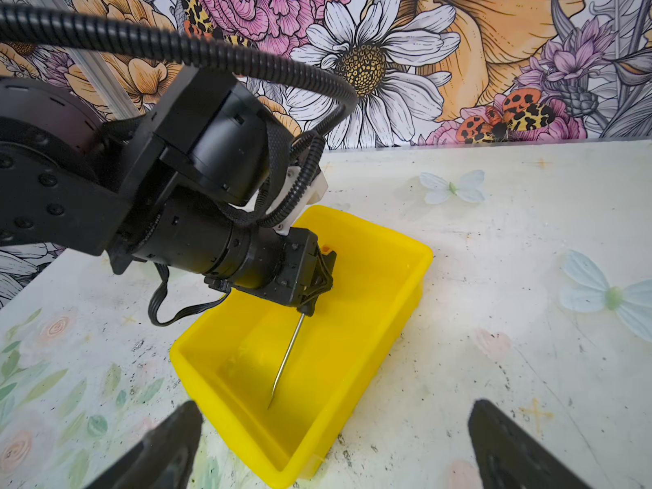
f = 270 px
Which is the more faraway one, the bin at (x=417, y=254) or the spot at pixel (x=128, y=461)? The bin at (x=417, y=254) is the more distant one.
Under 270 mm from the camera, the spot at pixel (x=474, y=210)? No
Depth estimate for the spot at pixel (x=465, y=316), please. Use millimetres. Somewhere near 300 mm.
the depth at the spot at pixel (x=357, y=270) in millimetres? Approximately 372 mm.
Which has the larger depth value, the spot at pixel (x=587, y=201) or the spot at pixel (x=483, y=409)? The spot at pixel (x=587, y=201) is deeper.
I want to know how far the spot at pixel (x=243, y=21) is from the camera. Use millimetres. Estimated at 528 mm.
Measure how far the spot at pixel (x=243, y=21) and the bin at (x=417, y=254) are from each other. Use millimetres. Straight line: 529 mm.
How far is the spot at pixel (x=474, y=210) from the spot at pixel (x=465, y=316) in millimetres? I'd say 170 mm.
